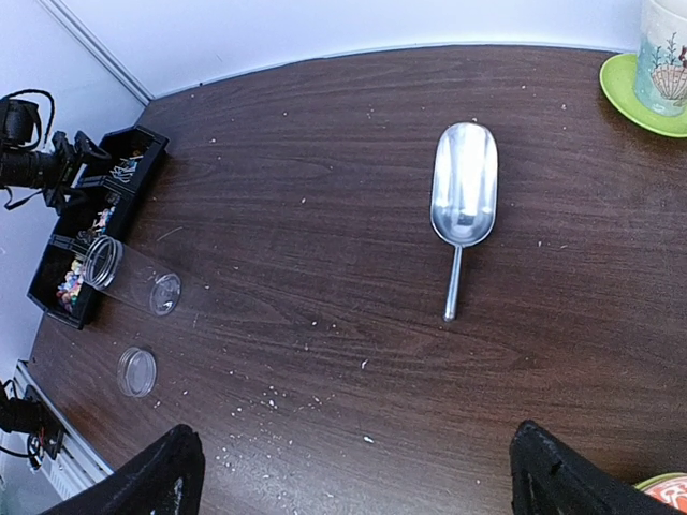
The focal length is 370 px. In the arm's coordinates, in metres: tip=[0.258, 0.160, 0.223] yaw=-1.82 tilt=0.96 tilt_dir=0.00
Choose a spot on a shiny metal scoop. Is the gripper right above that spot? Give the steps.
Shiny metal scoop: pixel (466, 165)
Where the gripper would land: (443, 437)
Gap right in the picture ≈ 0.054 m
Gap up in the picture ≈ 0.217 m
Picture right, in the arm's axes = (cos(yaw), sin(yaw)) = (cos(-1.82), sin(-1.82)) = (-0.247, -0.969)
Picture up, in the arm's axes = (-sin(yaw), cos(yaw)) = (0.969, -0.247)
Move = gap right × picture right + gap up × picture up = 0.054 × (-0.247, -0.969) + 0.217 × (0.969, -0.247) = (0.197, -0.106) m
New position = tip + move = (0.258, 0.160) + (0.197, -0.106) = (0.455, 0.054) m
Length of the move = √(0.197² + (-0.106)²) = 0.224 m
Lined up (within 0.02 m)? 0.224 ≥ 0.02, so no
